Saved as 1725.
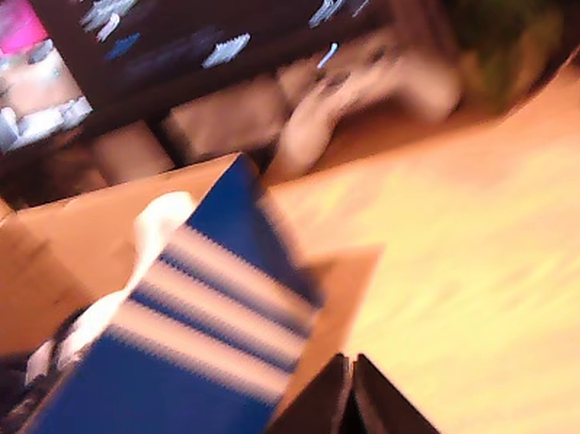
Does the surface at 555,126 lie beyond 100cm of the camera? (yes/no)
no
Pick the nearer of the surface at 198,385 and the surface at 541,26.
surface at 198,385
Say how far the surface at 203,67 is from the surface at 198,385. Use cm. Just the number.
25.7
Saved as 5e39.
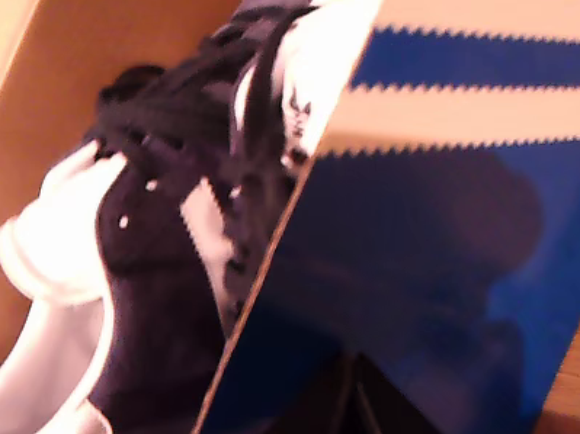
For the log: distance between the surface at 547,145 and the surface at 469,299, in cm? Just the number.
3.9
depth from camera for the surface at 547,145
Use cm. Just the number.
14.7
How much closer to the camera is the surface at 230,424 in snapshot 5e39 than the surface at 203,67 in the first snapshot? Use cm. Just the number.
36.4
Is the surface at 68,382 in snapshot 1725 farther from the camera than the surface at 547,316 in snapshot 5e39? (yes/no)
yes
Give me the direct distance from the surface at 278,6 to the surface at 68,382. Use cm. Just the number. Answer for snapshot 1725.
28.9
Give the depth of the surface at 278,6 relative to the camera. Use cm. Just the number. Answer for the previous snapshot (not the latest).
44.2
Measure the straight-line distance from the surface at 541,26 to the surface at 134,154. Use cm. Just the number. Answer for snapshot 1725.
43.6
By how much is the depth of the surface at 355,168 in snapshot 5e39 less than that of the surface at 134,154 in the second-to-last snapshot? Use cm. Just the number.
60.8
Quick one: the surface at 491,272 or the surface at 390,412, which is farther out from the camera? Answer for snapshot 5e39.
surface at 491,272
